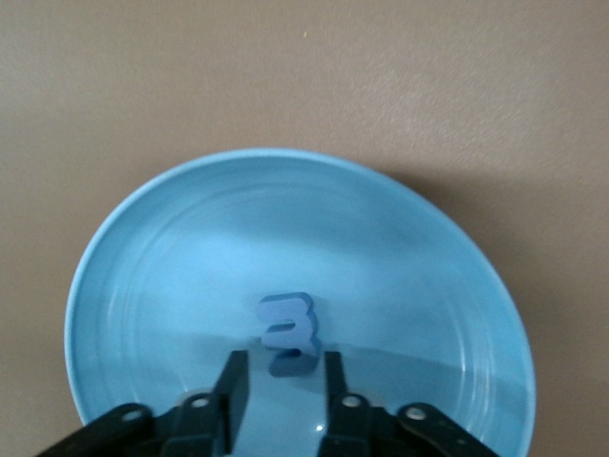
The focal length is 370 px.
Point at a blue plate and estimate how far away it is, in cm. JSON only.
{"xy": [191, 248], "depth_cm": 16.0}
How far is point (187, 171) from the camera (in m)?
0.14
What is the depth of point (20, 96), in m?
0.17
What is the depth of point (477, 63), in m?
0.13
